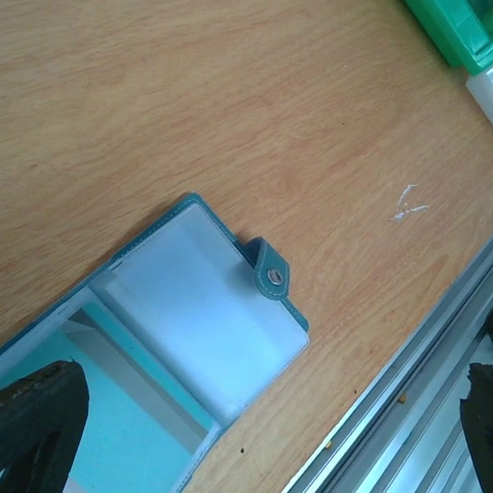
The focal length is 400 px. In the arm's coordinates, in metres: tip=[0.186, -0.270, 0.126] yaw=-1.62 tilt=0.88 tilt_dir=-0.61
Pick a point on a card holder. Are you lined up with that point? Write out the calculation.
Card holder: at (182, 329)
Spot straight below the gripper: (147, 367)
Error right in the image ≈ 0.014 m
Error up in the image ≈ 0.018 m
Image right, in the arm's axes = (cos(yaw), sin(yaw)) = (cos(-1.62), sin(-1.62)) = (-0.049, -0.999)
Image up, in the arm's axes = (-sin(yaw), cos(yaw)) = (0.999, -0.049)
Move = error right * image right + error up * image up = 0.014 * (-0.049, -0.999) + 0.018 * (0.999, -0.049) = (0.017, -0.015) m
Goal = tip + move = (0.186, -0.270) + (0.017, -0.015) = (0.203, -0.285) m
Distance to move = sqrt(0.017^2 + (-0.015)^2) = 0.023 m
Lined up (within 0.02 m)? 0.023 >= 0.02, so no
